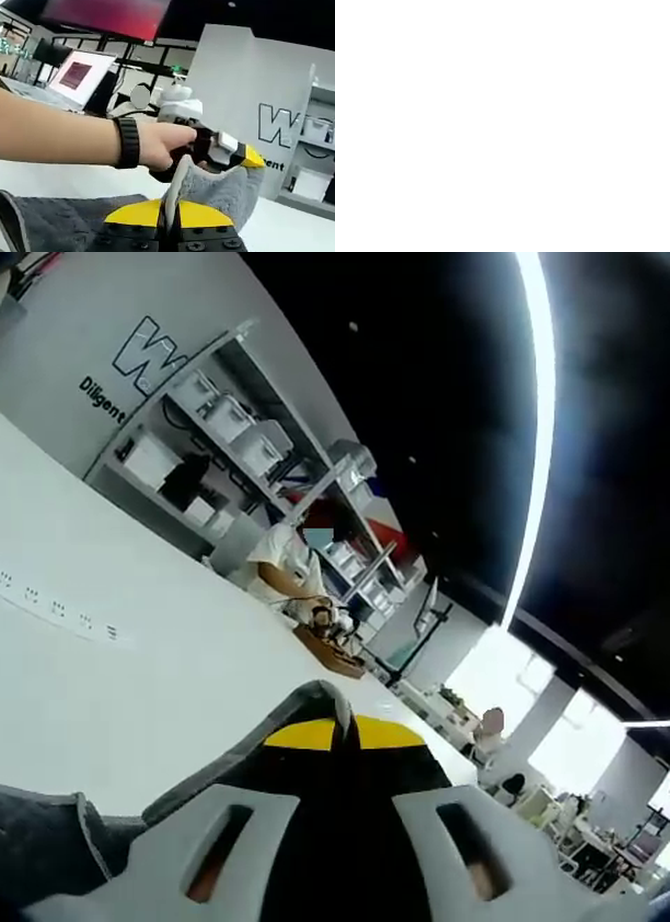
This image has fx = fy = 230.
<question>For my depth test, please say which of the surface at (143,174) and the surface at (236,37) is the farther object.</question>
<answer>surface at (236,37)</answer>
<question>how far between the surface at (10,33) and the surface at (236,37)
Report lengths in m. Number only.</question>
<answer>5.40</answer>
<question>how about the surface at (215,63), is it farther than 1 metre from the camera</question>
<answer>Yes</answer>
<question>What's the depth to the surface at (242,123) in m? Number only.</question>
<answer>2.87</answer>
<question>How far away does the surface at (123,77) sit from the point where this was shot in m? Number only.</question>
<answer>4.75</answer>
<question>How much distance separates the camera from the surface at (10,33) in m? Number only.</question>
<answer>4.60</answer>
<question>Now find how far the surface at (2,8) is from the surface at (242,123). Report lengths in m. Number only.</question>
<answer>6.43</answer>
